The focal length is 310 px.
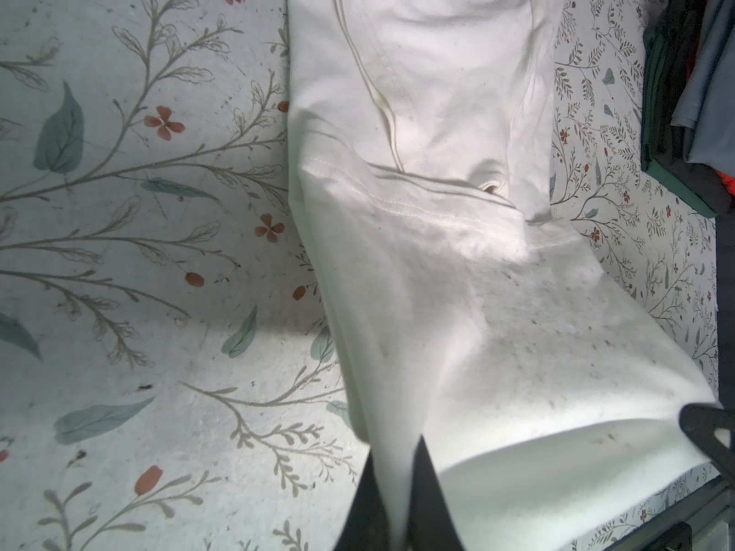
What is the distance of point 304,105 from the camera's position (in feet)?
0.562

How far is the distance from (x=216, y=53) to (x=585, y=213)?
344mm

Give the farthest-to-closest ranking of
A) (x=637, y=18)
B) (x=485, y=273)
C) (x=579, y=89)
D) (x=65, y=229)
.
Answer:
(x=637, y=18)
(x=579, y=89)
(x=485, y=273)
(x=65, y=229)

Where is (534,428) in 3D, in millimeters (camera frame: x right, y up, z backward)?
(75, -64, -131)

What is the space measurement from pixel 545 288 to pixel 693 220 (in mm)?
490

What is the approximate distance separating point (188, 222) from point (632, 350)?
25.5 cm

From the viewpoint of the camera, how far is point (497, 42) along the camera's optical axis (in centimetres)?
22.8

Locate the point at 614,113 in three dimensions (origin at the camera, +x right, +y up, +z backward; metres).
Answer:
(0.298, 0.182, -0.346)

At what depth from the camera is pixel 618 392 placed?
0.512 feet

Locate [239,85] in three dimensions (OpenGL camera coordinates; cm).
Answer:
(-6.5, 9.2, -16.8)

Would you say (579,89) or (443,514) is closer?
(443,514)

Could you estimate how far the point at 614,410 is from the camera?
0.153m

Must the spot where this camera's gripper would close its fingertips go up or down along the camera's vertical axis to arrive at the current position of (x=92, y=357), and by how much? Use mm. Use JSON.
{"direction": "up", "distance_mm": 19}

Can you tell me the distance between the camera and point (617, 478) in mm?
140

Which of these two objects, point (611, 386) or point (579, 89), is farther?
point (579, 89)

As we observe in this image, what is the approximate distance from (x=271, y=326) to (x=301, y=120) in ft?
0.342

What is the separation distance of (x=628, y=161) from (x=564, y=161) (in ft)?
0.469

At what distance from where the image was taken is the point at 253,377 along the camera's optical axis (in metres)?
0.166

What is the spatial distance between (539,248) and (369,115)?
0.152 metres

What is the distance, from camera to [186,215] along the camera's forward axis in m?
0.156

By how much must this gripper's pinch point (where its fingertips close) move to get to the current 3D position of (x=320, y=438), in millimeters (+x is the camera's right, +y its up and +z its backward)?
(-34, -36, -86)

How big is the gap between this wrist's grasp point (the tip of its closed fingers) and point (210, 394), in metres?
0.105

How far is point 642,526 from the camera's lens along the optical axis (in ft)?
1.129

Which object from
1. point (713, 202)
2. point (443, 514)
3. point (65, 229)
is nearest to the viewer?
point (443, 514)

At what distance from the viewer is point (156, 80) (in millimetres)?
153

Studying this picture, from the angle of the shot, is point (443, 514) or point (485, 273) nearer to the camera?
point (443, 514)

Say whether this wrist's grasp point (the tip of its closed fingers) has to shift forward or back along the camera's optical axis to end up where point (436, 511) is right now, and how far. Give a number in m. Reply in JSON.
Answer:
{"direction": "back", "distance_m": 0.030}
